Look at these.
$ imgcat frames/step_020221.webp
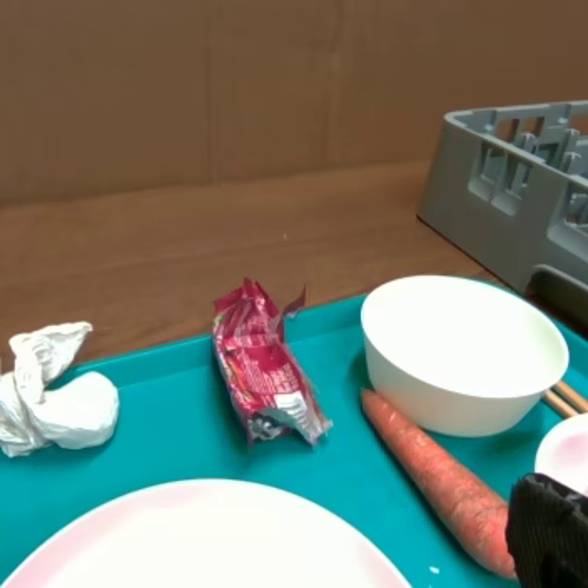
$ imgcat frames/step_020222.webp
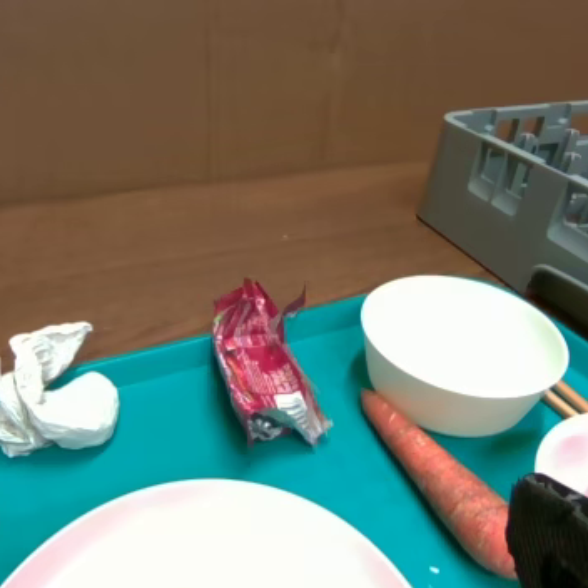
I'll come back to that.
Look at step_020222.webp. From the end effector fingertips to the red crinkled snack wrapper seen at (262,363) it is 25 cm.
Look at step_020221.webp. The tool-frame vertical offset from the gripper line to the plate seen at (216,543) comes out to 14 cm down.
